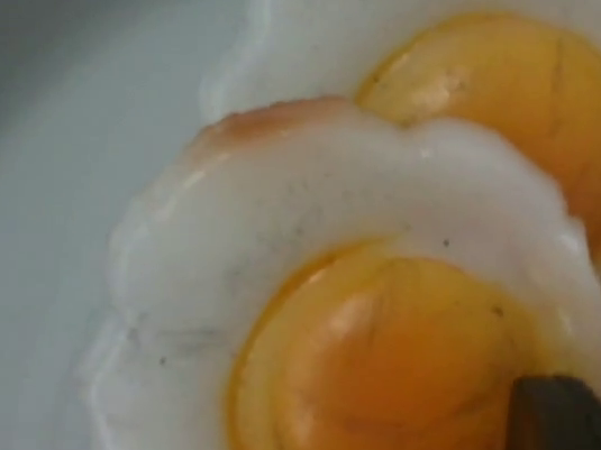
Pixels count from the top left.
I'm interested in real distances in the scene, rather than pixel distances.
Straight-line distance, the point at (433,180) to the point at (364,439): 3.3 centimetres.
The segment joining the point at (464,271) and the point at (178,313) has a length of 3.6 centimetres.
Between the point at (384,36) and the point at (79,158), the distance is 4.6 centimetres.
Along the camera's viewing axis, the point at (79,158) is 14.3 centimetres out.
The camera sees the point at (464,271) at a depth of 12.7 centimetres.
